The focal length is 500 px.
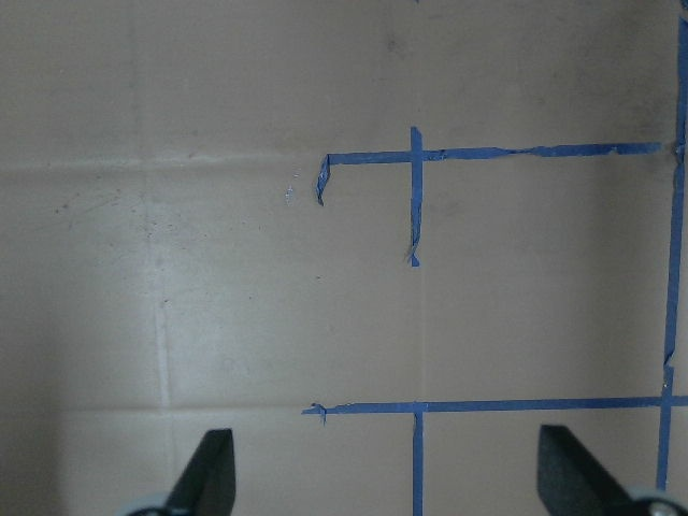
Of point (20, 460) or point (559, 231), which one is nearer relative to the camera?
point (559, 231)

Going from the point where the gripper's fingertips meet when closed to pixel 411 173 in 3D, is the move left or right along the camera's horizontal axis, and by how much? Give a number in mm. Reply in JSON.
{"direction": "right", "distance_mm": 48}

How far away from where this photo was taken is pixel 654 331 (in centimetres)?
47.7

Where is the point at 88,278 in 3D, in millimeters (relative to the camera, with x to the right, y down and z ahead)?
(-247, 20, 479)

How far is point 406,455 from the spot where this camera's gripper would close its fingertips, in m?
0.368

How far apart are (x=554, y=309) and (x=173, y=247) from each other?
1.201 ft

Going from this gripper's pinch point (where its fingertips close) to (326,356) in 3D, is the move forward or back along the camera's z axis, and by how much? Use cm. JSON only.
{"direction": "forward", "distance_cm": 32.6}

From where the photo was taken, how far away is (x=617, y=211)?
463 millimetres

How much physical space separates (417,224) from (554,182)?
130 millimetres

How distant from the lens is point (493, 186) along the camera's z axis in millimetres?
462

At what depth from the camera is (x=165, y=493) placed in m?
0.509

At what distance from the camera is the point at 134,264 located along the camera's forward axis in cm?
47.7

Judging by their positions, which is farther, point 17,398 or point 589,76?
point 17,398

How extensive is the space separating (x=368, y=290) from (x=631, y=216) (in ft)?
0.833

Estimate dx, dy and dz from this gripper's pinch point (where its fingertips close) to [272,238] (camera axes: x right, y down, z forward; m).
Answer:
(-0.081, -0.076, 0.311)

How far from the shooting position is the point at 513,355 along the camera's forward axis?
0.482m

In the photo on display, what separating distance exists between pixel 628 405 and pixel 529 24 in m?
0.372

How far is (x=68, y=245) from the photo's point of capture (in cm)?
47.6

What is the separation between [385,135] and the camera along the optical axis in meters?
0.458

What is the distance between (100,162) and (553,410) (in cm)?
49.2

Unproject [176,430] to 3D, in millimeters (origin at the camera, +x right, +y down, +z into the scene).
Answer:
(-169, 172, 499)

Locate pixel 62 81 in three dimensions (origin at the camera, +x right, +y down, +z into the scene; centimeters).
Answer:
(-25.9, -16.2, 45.6)

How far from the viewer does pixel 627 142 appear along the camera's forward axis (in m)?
0.454

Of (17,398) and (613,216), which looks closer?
(613,216)

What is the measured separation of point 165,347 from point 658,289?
47.5cm
